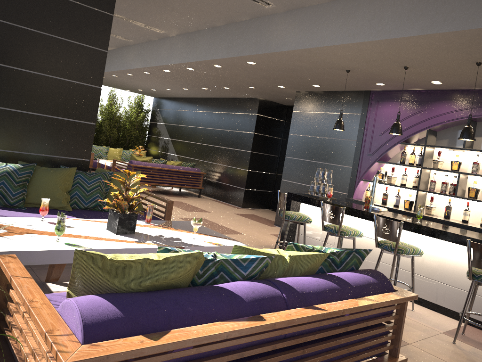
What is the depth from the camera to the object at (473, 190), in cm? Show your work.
Edges: (475, 181), (475, 199)
Actual span across the line of sight ~ 25.0 cm
Span in the image = 199 - 181 = 18 px
Focal length ~ 420 px
Depth = focal length * actual span / span in the image = 420 * 25.0 / 18 = 583.3 cm
